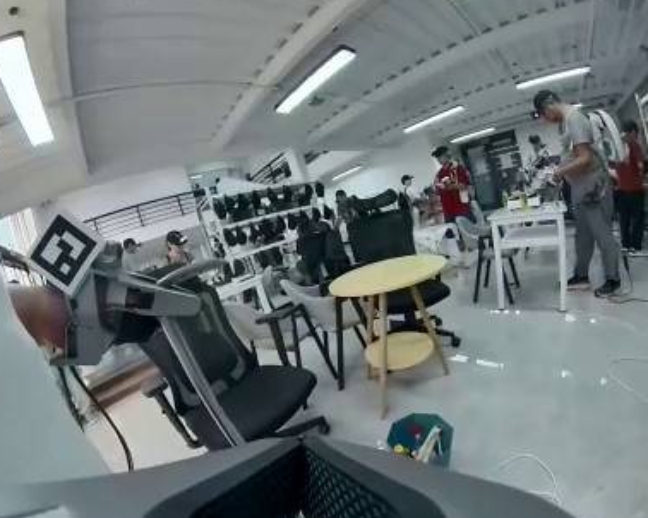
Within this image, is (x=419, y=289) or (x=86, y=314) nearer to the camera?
(x=86, y=314)

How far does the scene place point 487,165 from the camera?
545.9 centimetres

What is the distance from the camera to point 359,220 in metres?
1.982

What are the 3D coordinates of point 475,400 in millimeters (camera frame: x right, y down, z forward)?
(778, 672, 1079)

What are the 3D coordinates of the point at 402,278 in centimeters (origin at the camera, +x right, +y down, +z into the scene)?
(32.9, 7.7, 108.0)

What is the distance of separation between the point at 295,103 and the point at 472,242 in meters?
2.307

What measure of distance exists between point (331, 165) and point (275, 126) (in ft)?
7.844

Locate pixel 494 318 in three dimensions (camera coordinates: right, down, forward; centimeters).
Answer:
(133.3, 41.0, 179.9)

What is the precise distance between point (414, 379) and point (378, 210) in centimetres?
124.6

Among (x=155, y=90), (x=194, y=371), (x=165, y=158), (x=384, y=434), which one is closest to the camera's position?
(x=194, y=371)

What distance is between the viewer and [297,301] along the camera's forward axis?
152.3cm

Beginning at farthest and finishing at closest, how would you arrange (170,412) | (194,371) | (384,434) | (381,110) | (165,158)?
1. (381,110)
2. (165,158)
3. (384,434)
4. (170,412)
5. (194,371)

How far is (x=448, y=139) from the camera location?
565.1 centimetres

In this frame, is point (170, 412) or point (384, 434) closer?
point (170, 412)

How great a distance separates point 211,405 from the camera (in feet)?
0.955

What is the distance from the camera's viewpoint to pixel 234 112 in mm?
2997

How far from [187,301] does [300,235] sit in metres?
2.390

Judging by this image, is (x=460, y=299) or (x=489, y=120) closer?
(x=460, y=299)

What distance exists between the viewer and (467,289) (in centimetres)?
251.9

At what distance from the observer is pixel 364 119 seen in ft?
15.188

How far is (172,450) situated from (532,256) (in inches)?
166.29

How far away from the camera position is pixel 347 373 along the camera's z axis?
165.6cm

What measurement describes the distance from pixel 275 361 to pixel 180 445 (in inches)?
40.80
